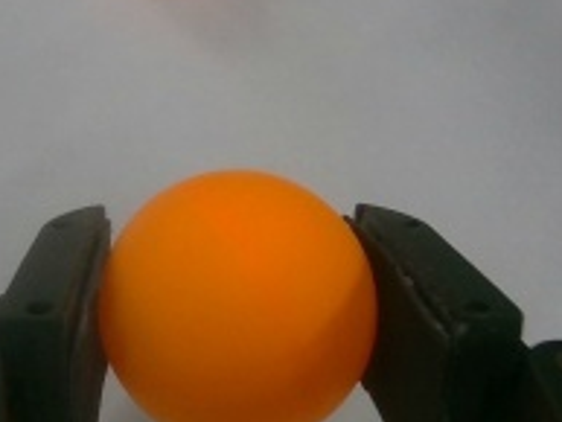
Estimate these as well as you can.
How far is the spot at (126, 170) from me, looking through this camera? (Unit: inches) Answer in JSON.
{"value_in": 6.7}
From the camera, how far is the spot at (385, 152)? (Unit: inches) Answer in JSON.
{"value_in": 8.3}
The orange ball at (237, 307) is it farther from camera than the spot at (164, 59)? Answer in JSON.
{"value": false}
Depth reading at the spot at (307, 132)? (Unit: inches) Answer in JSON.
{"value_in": 8.0}
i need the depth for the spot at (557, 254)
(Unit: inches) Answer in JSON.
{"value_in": 8.5}
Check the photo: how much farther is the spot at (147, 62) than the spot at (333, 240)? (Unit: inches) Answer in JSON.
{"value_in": 4.6}
